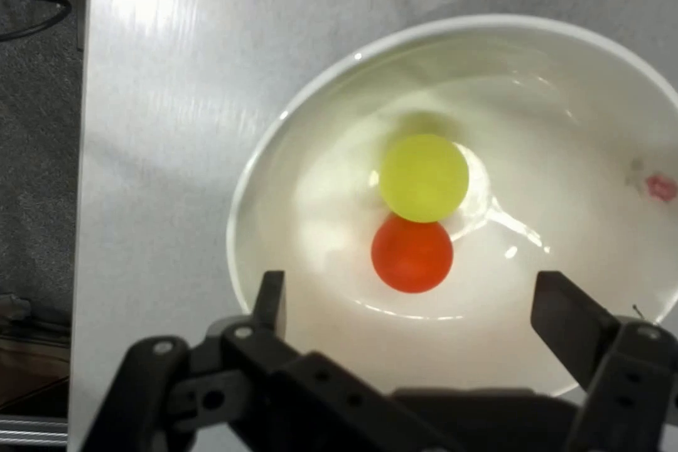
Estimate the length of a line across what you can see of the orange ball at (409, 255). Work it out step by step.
Actual size ≈ 3.8 cm
Edges: (371, 249), (452, 263)
Size in pixels = √((452 − 371)² + (263 − 249)²) = 82 px
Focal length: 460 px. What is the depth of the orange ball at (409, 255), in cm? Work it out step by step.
Depth = focal length × actual size ÷ size in pixels = 460 × 3.8 ÷ 82 = 21.3 cm
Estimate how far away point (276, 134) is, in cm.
15.0
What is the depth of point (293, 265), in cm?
21.6
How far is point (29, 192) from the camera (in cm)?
109.2
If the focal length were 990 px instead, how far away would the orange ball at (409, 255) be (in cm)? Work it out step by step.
Depth = focal length × actual size ÷ size in pixels = 990 × 3.8 ÷ 82 = 45.9 cm
